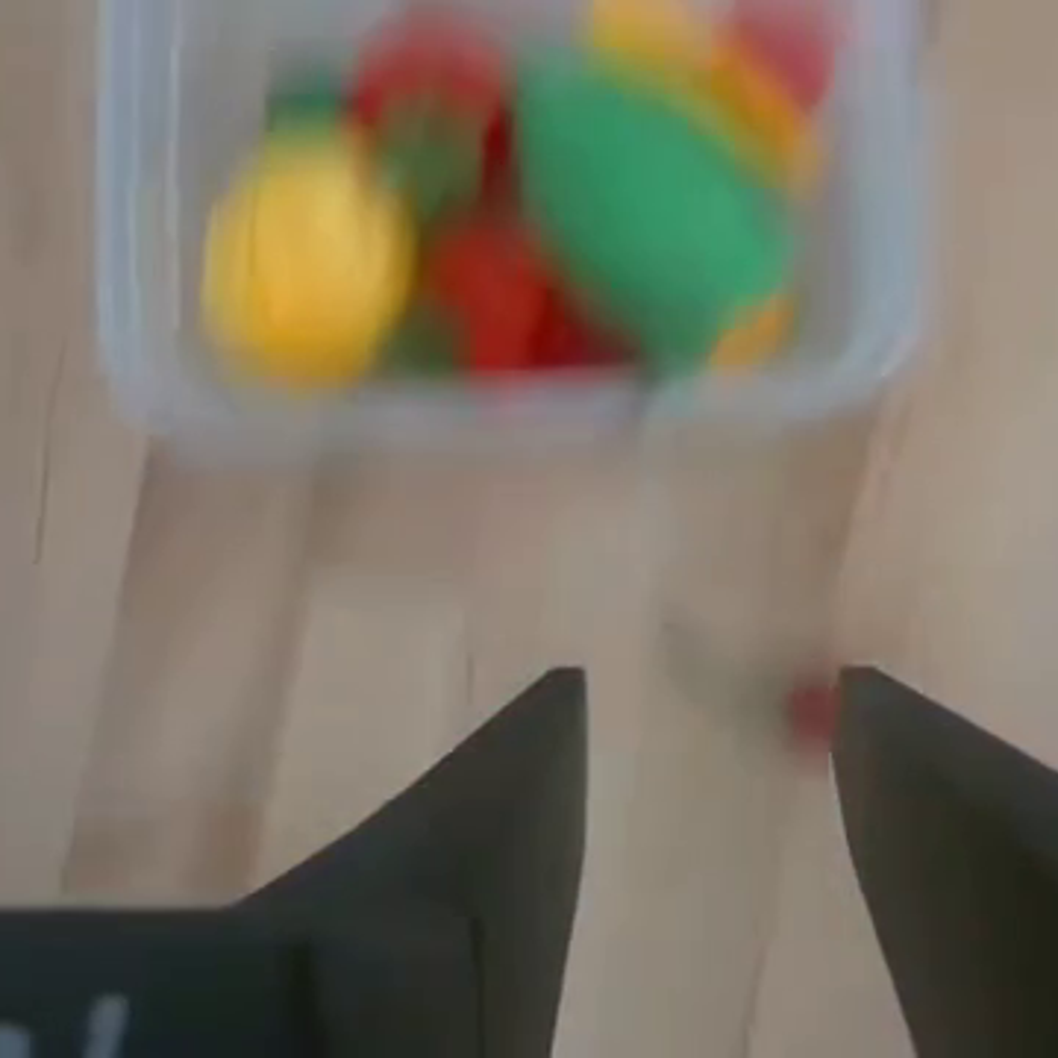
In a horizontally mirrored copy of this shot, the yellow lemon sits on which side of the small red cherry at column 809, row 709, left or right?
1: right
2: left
1
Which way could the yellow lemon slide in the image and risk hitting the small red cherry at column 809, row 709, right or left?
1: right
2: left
1
